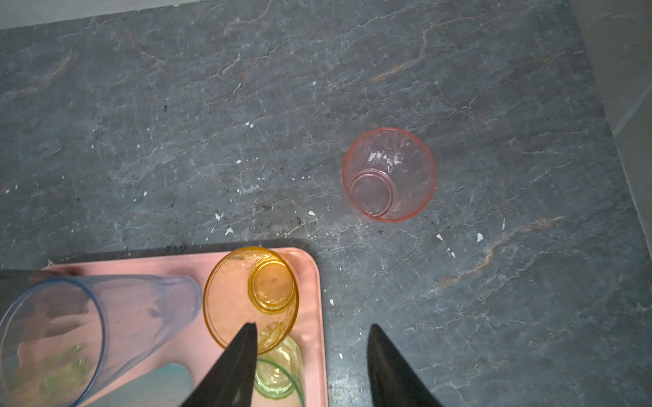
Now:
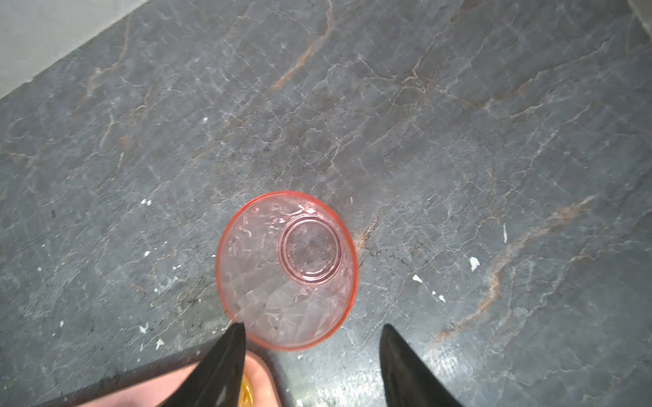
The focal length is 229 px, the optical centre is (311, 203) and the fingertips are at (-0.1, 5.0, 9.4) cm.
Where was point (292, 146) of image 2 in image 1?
[374, 122]
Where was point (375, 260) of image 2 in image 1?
[413, 216]
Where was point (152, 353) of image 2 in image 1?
[221, 236]
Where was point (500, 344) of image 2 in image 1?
[484, 294]
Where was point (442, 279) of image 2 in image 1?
[456, 242]
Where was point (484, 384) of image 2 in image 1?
[467, 318]
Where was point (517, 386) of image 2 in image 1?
[489, 325]
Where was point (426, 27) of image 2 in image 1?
[483, 80]
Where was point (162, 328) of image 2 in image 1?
[234, 220]
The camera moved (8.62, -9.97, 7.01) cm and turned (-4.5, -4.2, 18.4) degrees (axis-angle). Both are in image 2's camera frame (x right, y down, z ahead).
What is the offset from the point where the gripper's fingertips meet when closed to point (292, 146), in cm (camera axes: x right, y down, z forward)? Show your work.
In image 1: (374, 122)
Lens distortion: small
Without the rotation = (374, 122) rotated by (4.5, 4.2, -18.4) degrees = (361, 80)
Shift in x = 361 - 292 = 69 px
Pixels from centre = 361 - 311 = 50 px
Depth = (focal length · move right - pixels from centre · move ahead) / shift = (229 · 8.62 - 50 · 7.01) / 69 = (1973.98 - 350.5) / 69 = 1623.48 / 69 = 23.5 cm
Right of the camera ≈ -2.0 cm
Down from the camera ≈ -5.5 cm
From the fingertips = (right, down, depth) - fingertips = (-2.0, -5.5, 23.5) - (-0.1, 5.0, 9.4) = (-1.9, -10.5, 14.1) cm
Between the fingers? no
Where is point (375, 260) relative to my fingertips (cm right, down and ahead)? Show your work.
In image 1: (413, 216)
Lens distortion: small
Without the rotation = (413, 216) rotated by (4.5, 4.2, -18.4) degrees = (430, 161)
Shift in y = 161 - 260 = -99 px
Pixels from centre = 161 - 203 = -42 px
Depth = (focal length · move down - pixels from centre · move ahead) / shift = (229 · (-9.97) - (-42) · 7.01) / (-99) = (-2283.13 - (-294.42)) / (-99) = -1988.71 / (-99) = 20.1 cm
Right of the camera ≈ 5.7 cm
Down from the camera ≈ 4.7 cm
From the fingertips = (right, down, depth) - fingertips = (5.7, 4.7, 20.1) - (-0.1, 5.0, 9.4) = (5.8, -0.3, 10.7) cm
Between the fingers? no
